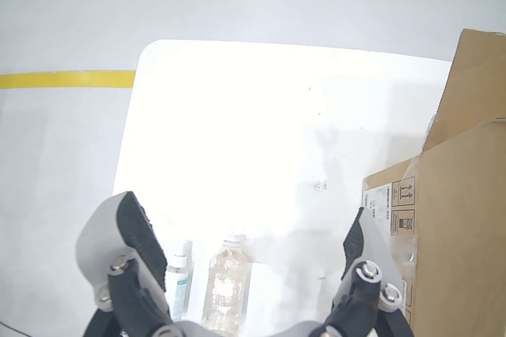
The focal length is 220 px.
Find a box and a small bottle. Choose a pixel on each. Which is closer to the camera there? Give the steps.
Box: pixel (456, 212), depth ≈ 17.1 cm
Small bottle: pixel (228, 266), depth ≈ 37.3 cm
Comparison: 17.1 < 37.3
Closer to the camera: box
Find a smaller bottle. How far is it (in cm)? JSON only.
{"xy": [176, 271], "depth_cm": 38.4}
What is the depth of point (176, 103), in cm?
44.2
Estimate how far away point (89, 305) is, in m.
1.056
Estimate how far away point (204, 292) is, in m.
0.404
